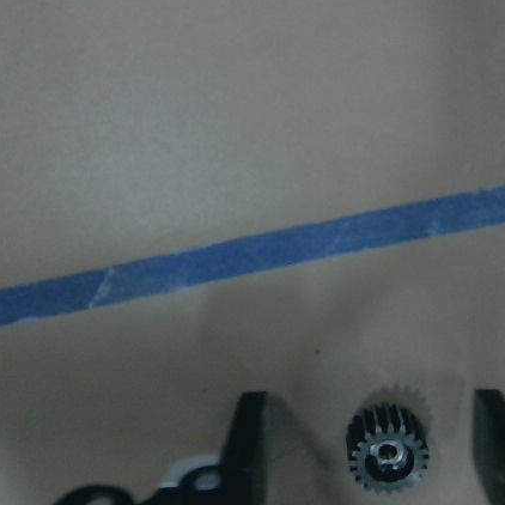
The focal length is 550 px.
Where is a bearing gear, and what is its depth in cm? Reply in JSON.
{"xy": [388, 454], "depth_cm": 15.9}
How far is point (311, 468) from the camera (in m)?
0.163
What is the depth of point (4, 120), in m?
0.137
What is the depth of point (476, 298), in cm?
15.2
